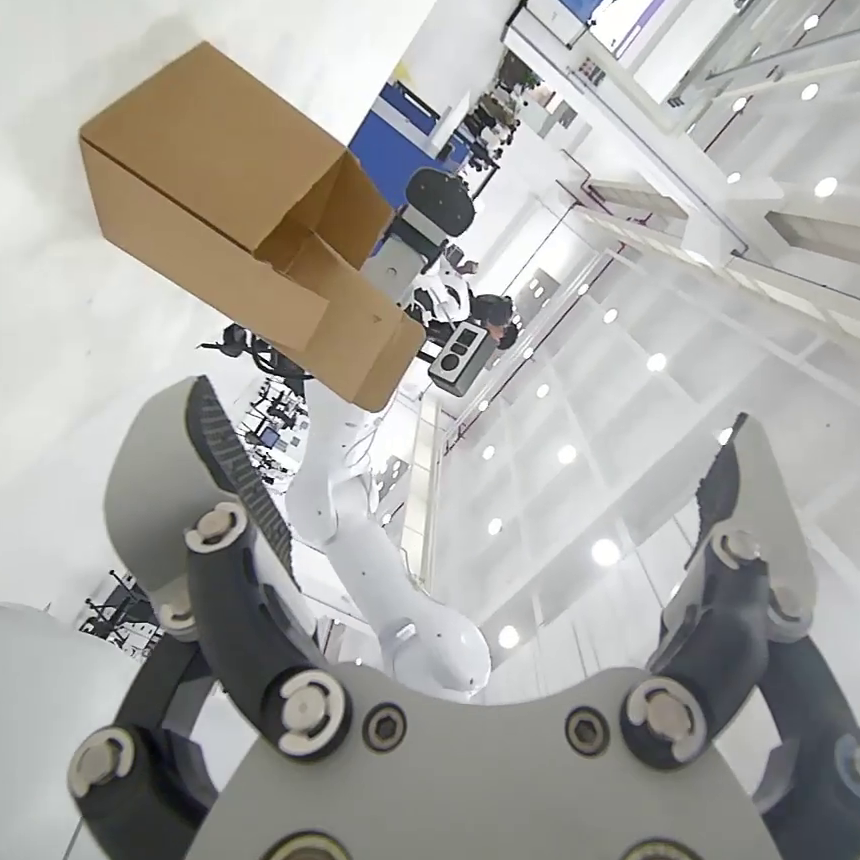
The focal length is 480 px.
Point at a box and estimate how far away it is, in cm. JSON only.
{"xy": [215, 184], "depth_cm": 20.9}
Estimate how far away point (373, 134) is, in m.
1.070
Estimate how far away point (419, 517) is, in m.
8.183
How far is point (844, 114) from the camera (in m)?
4.998
